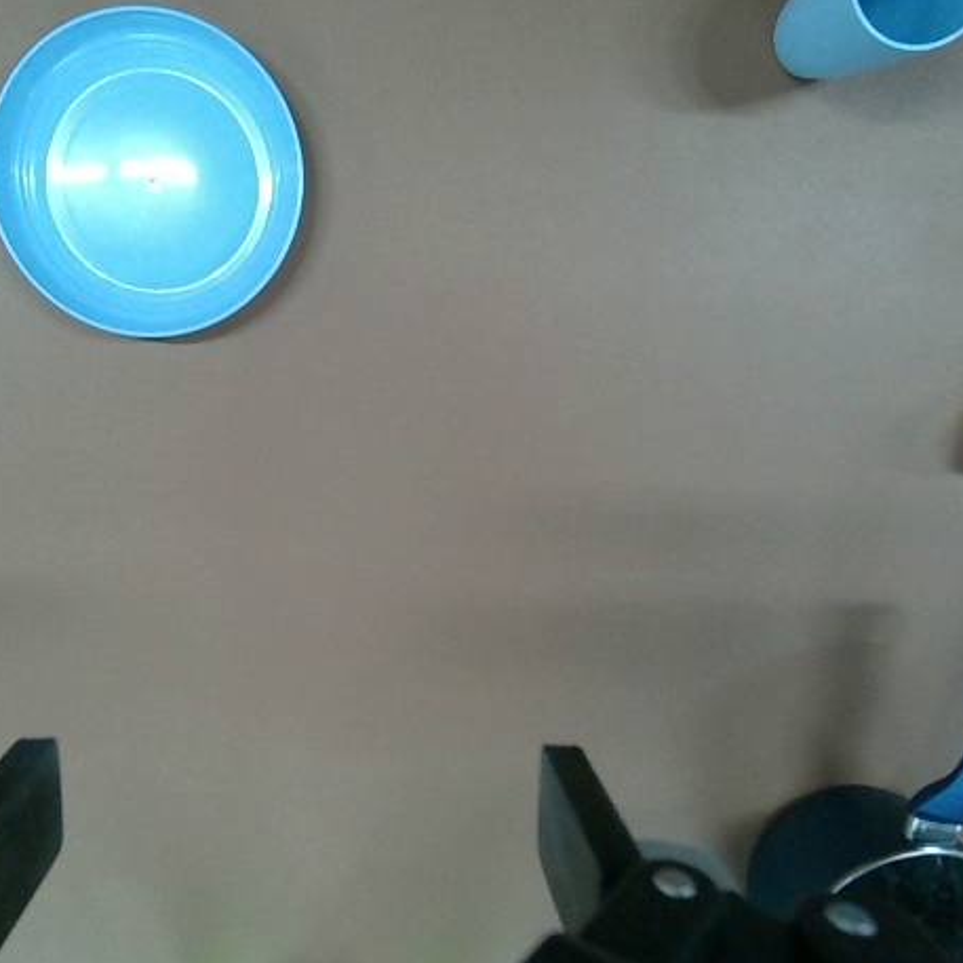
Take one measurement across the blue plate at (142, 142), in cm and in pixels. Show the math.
Physical span: about 19.9 cm
Opposite edges: (144, 7), (144, 336)
Span in the image = 336 - 7 = 329 px
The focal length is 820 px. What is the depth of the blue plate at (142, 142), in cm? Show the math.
Depth = focal length * physical span / span in the image = 820 * 19.9 / 329 = 49.6 cm
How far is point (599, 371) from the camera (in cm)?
55.9
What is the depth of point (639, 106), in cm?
52.5
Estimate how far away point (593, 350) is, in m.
0.556
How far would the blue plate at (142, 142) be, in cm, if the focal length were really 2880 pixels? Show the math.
Depth = focal length * physical span / span in the image = 2880 * 19.9 / 329 = 174.2 cm
